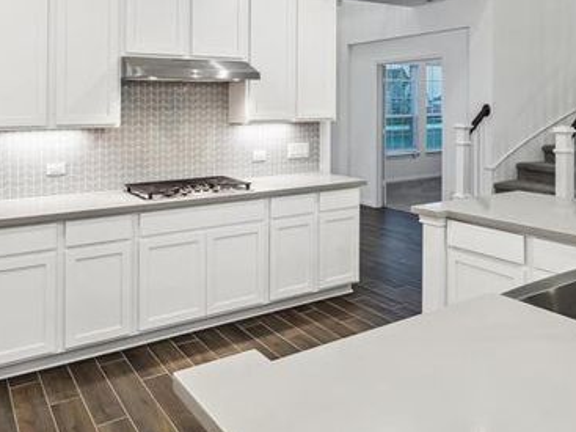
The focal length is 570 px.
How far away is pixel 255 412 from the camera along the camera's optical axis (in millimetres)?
1090

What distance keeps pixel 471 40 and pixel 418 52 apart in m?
0.94

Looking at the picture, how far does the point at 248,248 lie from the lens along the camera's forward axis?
3.95 meters

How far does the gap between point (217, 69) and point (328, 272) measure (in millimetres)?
1734

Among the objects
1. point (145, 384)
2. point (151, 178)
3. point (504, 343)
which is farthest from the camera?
point (151, 178)

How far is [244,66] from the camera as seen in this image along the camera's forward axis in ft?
12.6

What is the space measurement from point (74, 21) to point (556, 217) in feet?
9.35

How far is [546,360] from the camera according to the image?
4.13ft

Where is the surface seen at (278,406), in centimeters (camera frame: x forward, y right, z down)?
(111, -1, 33)

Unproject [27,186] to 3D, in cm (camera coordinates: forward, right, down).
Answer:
(356, -160, -21)

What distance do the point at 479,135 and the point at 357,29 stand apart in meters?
2.69

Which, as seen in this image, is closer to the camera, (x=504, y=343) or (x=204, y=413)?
(x=204, y=413)

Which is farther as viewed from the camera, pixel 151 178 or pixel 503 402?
pixel 151 178

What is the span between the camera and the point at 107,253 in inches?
133

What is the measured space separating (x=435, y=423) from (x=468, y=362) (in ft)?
0.85

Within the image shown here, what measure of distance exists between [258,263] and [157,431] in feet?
4.68

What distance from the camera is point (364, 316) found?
165 inches

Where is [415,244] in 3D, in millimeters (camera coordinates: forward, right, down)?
(6159, 1364, 251)

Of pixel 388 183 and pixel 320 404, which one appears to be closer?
pixel 320 404

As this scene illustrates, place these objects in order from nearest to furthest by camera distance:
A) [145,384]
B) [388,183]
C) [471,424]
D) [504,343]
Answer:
[471,424]
[504,343]
[145,384]
[388,183]

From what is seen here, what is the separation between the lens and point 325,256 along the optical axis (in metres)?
4.35

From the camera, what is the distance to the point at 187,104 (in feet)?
13.4

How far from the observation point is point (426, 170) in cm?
975
